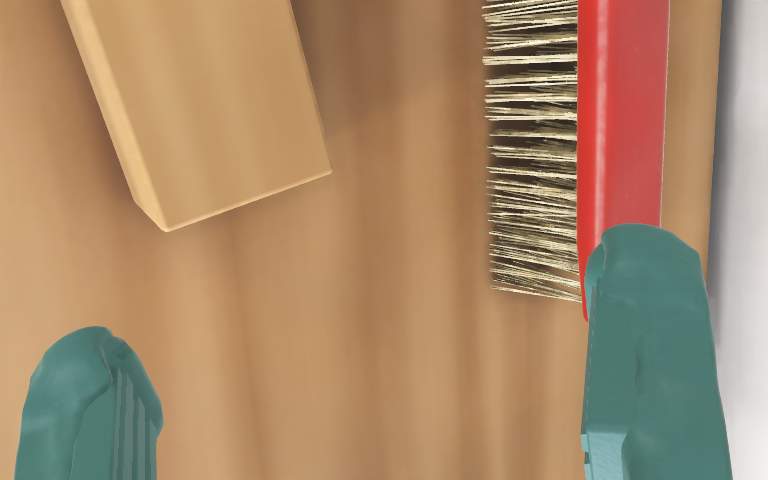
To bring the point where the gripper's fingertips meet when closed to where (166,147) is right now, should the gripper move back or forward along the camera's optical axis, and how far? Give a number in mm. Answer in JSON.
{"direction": "forward", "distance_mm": 81}

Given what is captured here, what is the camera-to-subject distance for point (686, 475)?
2.96 inches

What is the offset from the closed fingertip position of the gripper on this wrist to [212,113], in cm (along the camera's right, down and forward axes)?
(-4.5, -5.1, 8.5)

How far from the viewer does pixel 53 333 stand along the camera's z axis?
248 mm

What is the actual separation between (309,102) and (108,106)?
59mm

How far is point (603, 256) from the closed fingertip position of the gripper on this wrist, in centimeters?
4.1

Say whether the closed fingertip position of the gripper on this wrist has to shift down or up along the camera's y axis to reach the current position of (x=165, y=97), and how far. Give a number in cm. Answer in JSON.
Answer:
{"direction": "up", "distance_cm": 5.4}

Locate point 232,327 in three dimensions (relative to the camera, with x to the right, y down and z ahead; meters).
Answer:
(-0.058, 0.033, 0.278)

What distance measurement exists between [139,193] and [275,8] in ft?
0.23

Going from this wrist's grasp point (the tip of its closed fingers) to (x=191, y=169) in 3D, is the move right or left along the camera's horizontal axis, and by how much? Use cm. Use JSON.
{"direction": "left", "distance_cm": 5.1}

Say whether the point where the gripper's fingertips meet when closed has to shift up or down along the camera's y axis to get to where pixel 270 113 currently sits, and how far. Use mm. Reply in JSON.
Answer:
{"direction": "up", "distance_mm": 52}

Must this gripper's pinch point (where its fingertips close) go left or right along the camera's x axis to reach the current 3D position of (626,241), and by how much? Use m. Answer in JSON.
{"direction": "right", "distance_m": 0.038}

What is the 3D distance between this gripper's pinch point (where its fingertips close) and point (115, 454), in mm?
43

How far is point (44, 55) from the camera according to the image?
229 mm

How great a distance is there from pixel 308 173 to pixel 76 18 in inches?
3.09

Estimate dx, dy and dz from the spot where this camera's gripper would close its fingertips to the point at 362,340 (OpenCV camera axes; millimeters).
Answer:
(-5, 27, 184)

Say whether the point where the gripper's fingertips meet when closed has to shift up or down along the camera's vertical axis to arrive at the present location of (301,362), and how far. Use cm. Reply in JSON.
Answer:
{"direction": "down", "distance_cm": 3.5}

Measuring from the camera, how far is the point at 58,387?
0.357 feet

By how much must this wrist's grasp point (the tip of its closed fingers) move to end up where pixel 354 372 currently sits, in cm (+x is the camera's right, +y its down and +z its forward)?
(-0.9, 4.1, 18.5)

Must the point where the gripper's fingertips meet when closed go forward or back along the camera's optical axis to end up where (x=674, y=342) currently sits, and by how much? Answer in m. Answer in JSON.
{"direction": "back", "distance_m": 0.030}
